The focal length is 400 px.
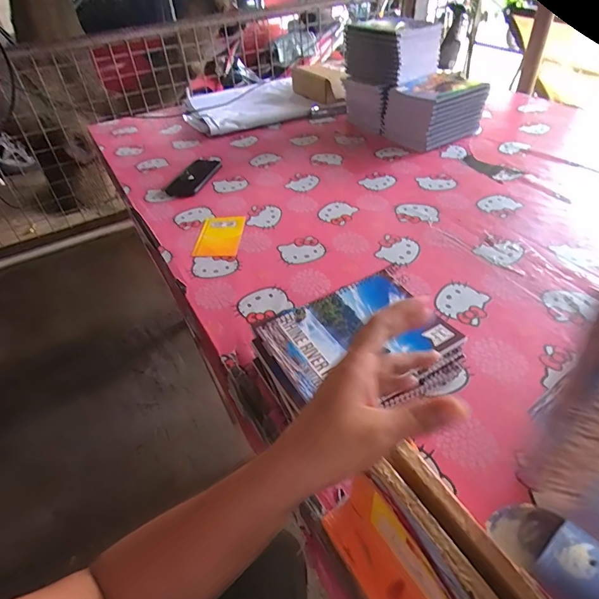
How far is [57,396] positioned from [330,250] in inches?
65.92

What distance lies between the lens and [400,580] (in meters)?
0.34

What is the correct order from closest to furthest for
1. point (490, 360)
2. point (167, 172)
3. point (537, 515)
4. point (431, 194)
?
point (537, 515) → point (490, 360) → point (431, 194) → point (167, 172)

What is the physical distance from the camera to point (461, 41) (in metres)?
1.97

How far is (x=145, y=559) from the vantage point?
0.28 metres

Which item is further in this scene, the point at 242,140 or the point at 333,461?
the point at 242,140

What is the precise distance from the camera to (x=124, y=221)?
1.54 metres

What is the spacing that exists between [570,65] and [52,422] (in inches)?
107.25

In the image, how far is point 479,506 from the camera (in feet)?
1.28

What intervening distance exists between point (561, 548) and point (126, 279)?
1631 mm

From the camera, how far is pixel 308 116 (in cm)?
123.1

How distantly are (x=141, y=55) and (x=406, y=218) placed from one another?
1.09m

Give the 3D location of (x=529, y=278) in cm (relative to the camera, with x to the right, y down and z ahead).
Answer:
(36.0, -3.2, 63.1)

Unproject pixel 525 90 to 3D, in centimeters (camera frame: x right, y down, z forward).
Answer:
(81.5, -75.6, 145.9)

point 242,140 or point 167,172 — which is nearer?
point 167,172

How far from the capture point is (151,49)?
1.32 m

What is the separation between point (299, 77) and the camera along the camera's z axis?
54.23 inches

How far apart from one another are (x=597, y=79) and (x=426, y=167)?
157.8 centimetres

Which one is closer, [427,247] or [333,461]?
[333,461]

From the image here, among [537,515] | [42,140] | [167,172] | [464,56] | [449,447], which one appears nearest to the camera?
[537,515]

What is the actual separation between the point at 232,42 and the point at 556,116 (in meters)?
1.12

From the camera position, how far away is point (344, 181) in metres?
0.91

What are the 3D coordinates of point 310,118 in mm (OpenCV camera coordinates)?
(33, -548, 1220)
